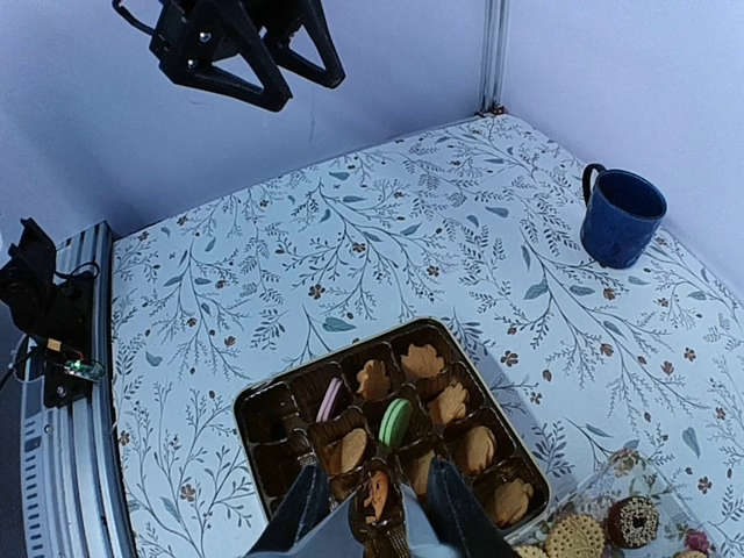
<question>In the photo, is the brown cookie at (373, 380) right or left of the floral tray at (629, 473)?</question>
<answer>Left.</answer>
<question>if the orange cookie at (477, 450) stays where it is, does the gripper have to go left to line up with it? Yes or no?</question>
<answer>No.</answer>
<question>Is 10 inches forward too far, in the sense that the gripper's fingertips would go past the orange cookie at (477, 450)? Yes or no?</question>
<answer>Yes.</answer>
